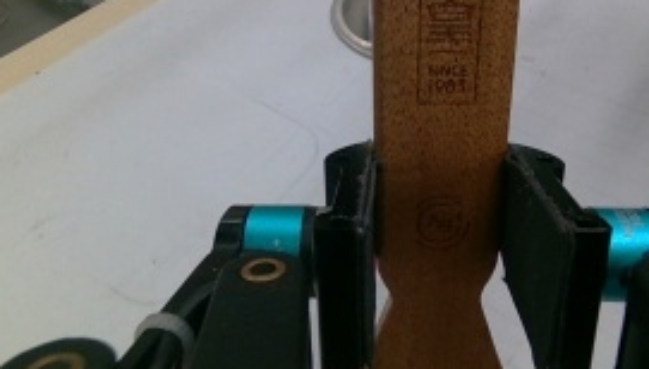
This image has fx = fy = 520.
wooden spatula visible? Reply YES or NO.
YES

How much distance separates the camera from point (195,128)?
Roughly 35.2 centimetres.

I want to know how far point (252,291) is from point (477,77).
Somewhere around 5.0 centimetres.

